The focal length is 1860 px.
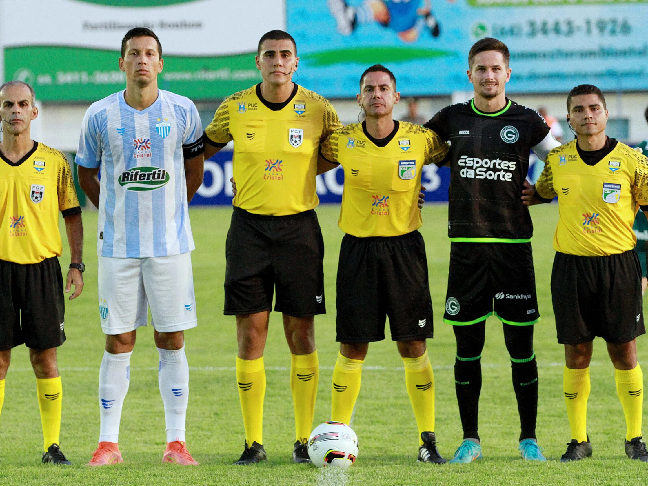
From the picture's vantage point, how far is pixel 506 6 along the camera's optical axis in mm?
49607

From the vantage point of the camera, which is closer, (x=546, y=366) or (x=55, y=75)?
(x=546, y=366)

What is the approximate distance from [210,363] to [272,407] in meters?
2.96

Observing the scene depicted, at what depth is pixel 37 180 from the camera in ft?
31.1

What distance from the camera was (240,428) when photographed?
38.3ft

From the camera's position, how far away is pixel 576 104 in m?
9.49

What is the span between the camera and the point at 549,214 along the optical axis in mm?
34819

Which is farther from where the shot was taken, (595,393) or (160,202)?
(595,393)

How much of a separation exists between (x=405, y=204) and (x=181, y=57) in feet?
134

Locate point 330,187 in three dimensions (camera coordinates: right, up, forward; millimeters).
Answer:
(129, 1104, 37003)

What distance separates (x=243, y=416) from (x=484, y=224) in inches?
67.5

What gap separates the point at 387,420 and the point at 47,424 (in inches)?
118

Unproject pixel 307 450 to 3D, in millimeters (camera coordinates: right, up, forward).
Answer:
(-83, -1076, 9672)

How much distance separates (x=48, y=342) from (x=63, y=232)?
2057cm

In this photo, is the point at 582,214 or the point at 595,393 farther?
the point at 595,393

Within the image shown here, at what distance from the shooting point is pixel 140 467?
924cm

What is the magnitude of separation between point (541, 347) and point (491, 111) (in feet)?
24.1

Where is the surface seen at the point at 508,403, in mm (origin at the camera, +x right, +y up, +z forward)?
(1278, -1114, 12949)

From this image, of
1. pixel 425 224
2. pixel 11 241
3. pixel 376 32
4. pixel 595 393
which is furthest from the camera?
pixel 376 32

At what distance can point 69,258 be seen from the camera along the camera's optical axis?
2692 centimetres

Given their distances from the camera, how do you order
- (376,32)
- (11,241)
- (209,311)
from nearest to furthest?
1. (11,241)
2. (209,311)
3. (376,32)

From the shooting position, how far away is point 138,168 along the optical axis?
9508 mm

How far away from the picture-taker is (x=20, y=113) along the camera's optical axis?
938cm
